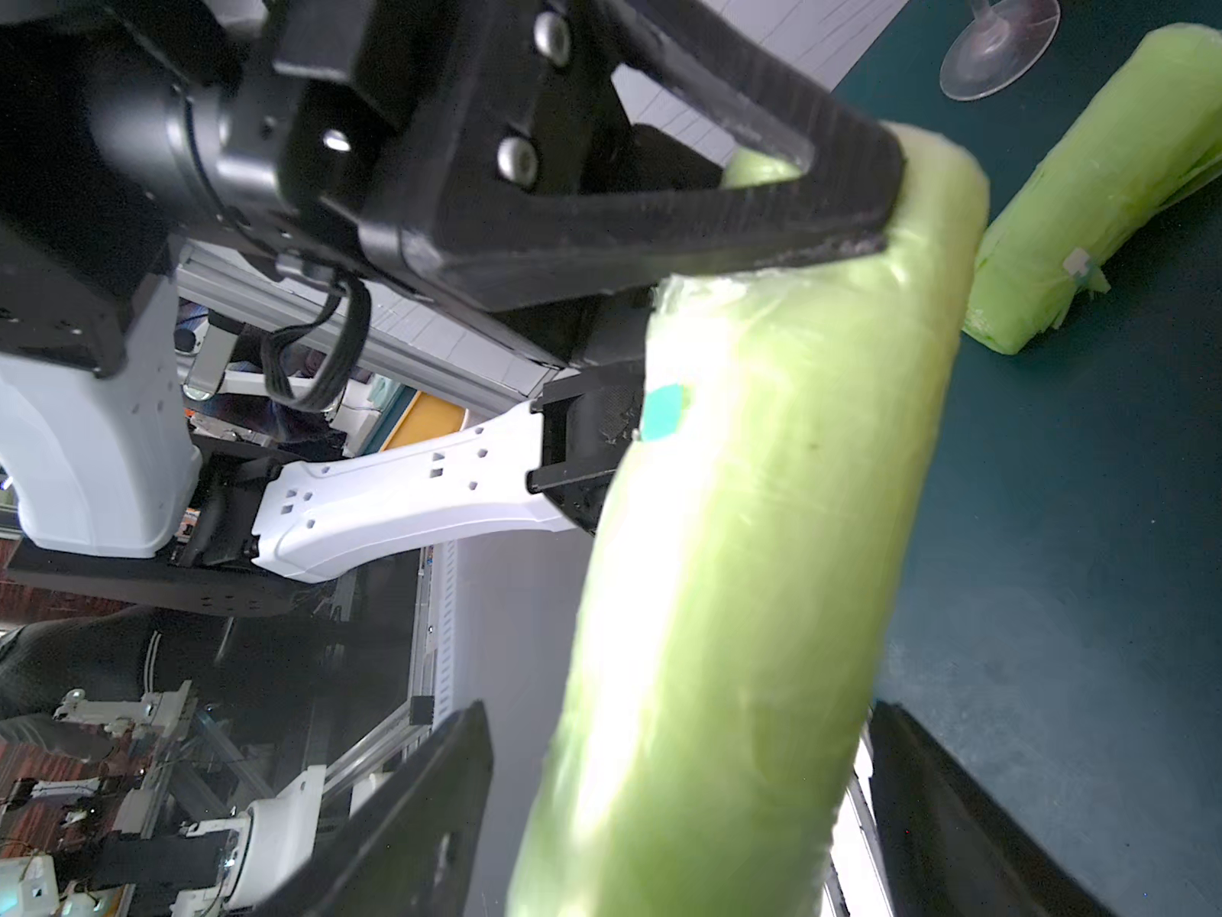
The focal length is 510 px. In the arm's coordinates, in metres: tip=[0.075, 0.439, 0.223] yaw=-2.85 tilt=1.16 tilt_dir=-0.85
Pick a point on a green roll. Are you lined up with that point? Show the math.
Green roll: pixel (1165, 128)
Going straight down, the gripper lands at: (663, 743)
Gap right in the image: about 0.140 m
Gap up in the image: about 0.213 m
Image right, in the arm's axes = (cos(yaw), sin(yaw)) = (cos(-2.85), sin(-2.85)) = (-0.958, -0.287)
Image up, in the arm's axes = (-sin(yaw), cos(yaw)) = (0.287, -0.958)
Move = gap right * image right + gap up * image up = 0.140 * (-0.958, -0.287) + 0.213 * (0.287, -0.958) = (-0.073, -0.244) m
Goal = tip + move = (0.075, 0.439) + (-0.073, -0.244) = (0.002, 0.195) m
Distance to move = sqrt((-0.073)^2 + (-0.244)^2) = 0.255 m
Lined up (within 0.02 m)? 0.255 >= 0.02, so no
